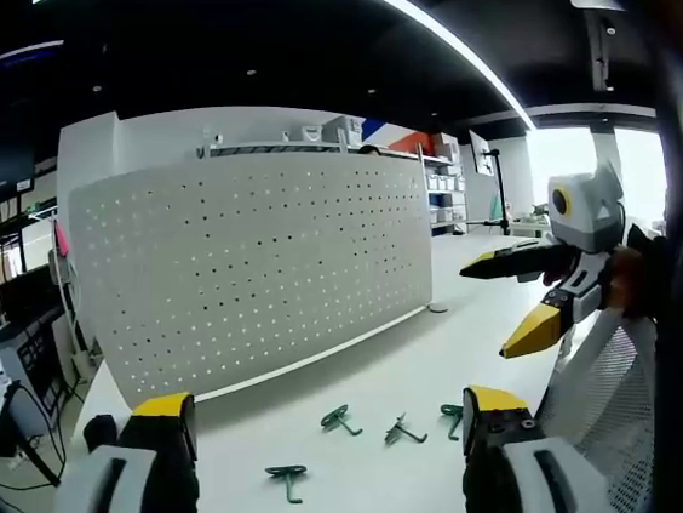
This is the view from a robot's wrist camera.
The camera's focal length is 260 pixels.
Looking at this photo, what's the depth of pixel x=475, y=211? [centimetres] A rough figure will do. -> 484 cm.
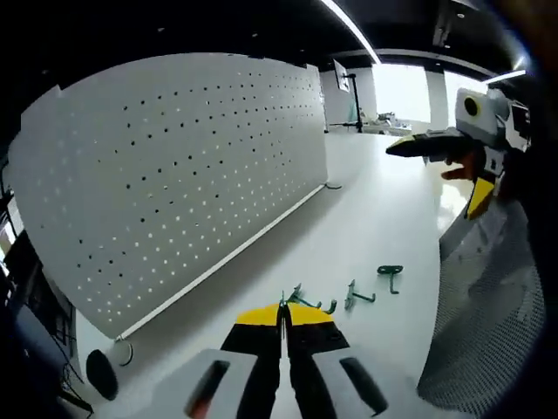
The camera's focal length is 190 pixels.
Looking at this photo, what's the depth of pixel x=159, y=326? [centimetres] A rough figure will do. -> 21 cm.
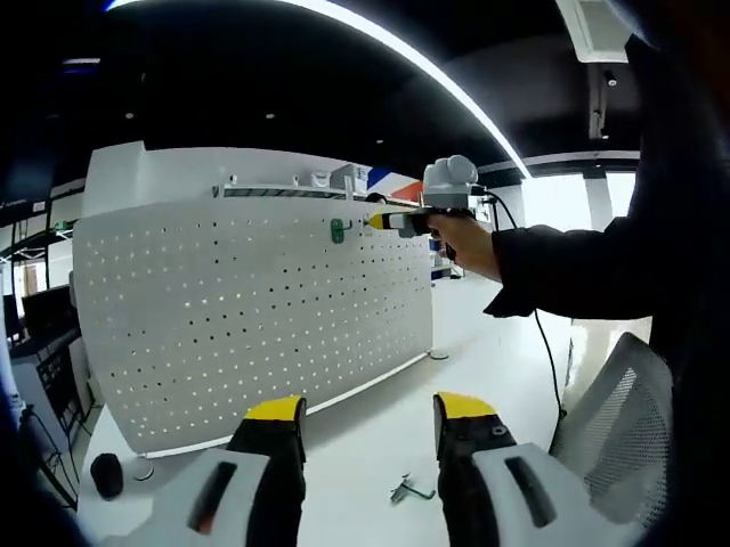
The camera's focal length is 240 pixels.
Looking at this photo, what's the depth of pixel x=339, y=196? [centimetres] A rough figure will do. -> 285 cm.
